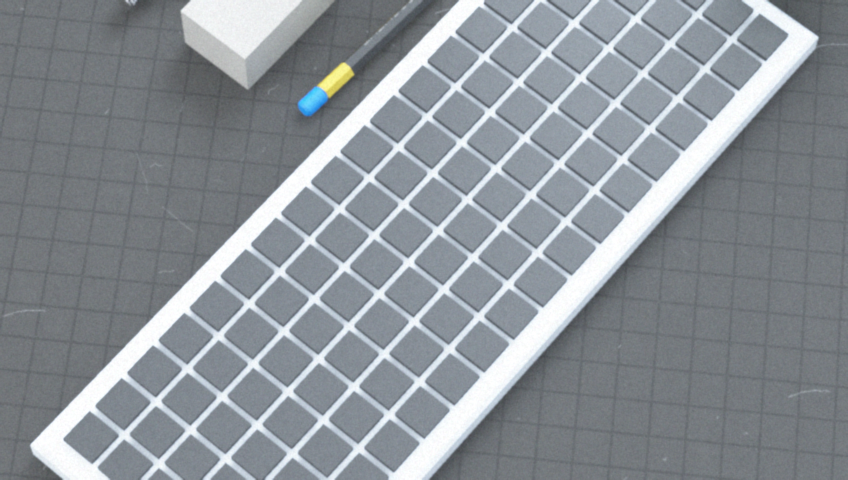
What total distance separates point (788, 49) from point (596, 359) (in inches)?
6.46

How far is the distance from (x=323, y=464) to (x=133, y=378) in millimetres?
87

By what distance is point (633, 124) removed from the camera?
47.58 inches

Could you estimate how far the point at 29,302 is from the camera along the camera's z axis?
1.19m

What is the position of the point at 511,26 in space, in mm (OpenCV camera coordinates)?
(38, -93, 1232)

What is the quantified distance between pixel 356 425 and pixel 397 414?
0.68 inches

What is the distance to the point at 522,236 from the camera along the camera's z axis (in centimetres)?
118.7

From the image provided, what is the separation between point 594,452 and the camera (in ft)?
3.82

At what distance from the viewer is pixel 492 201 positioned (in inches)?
46.96

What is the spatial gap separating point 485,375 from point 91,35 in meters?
0.24

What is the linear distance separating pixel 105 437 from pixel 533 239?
0.20 meters

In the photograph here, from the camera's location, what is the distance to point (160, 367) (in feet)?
3.81

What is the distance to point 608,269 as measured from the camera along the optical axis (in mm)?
1185

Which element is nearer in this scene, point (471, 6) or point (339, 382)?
point (339, 382)

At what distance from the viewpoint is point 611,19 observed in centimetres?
123.0

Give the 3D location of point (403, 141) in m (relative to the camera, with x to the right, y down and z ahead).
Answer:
(-0.009, -0.042, 1.208)

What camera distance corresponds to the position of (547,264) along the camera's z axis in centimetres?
118.1

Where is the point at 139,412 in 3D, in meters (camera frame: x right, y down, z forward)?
(-0.115, 0.070, 1.152)

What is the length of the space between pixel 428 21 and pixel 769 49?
0.490 ft
